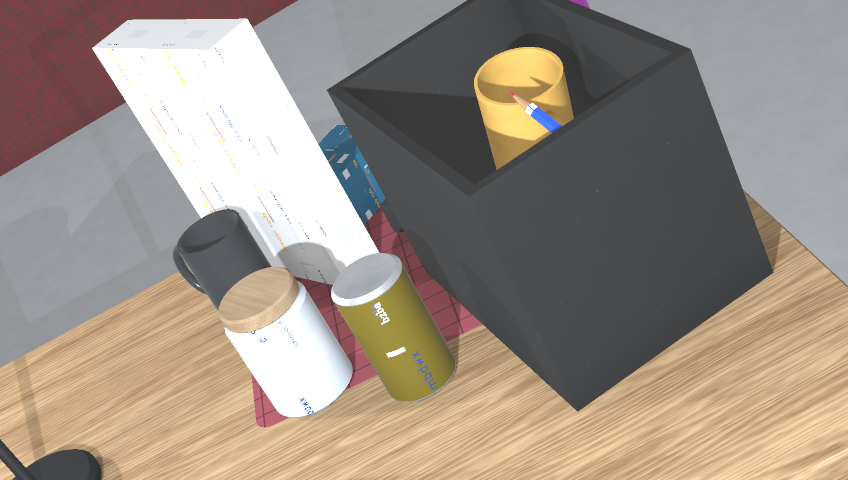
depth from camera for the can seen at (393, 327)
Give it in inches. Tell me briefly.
43.6 inches from the camera.
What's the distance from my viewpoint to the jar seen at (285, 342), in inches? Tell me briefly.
Approximately 45.5 inches.
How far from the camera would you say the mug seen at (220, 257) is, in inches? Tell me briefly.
52.1 inches from the camera.
